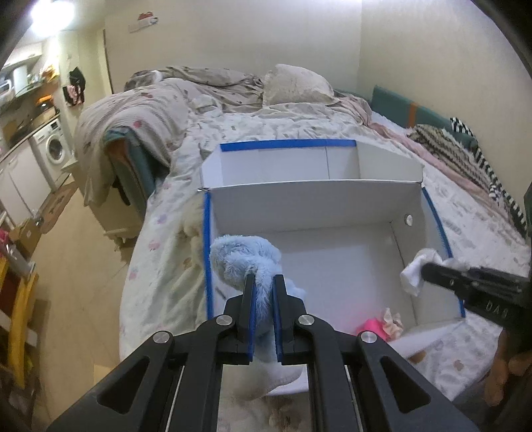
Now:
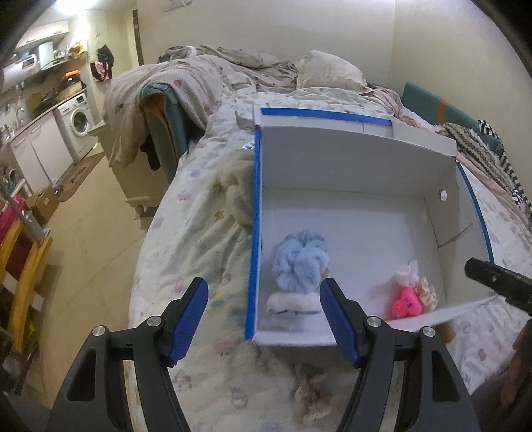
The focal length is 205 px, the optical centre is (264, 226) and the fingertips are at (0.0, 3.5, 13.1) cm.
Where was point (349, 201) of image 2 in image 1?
[309, 239]
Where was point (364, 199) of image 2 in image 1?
[325, 235]
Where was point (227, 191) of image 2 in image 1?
[191, 241]
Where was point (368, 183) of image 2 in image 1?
[326, 221]
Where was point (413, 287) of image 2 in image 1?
[376, 319]
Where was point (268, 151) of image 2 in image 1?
[221, 208]
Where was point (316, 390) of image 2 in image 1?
[287, 417]
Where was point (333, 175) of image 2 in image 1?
[289, 220]
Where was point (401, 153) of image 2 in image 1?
[361, 189]
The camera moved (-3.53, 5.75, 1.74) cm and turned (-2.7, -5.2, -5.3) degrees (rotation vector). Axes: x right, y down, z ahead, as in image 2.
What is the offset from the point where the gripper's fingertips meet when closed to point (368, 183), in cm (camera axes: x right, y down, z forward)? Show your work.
In image 1: (326, 221)
Lens distortion: too large to triangulate
Estimated depth ≈ 30.4 cm
Right of the camera ≈ 17.3 cm
Down from the camera ≈ -7.0 cm
Offset = (right, down, depth) − fingertips = (17.3, -7.0, 30.4) − (0.0, 3.5, 13.1) = (17.3, -10.5, 17.3) cm
Between the fingers? no
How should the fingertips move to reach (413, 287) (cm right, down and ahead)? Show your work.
In image 1: (376, 319)
Lens distortion: too large to triangulate
Estimated depth ≈ 22.5 cm
Right of the camera ≈ 21.2 cm
Down from the camera ≈ 8.8 cm
Offset = (right, down, depth) − fingertips = (21.2, 8.8, 22.5) − (0.0, 3.5, 13.1) = (21.2, 5.3, 9.4) cm
Between the fingers? no
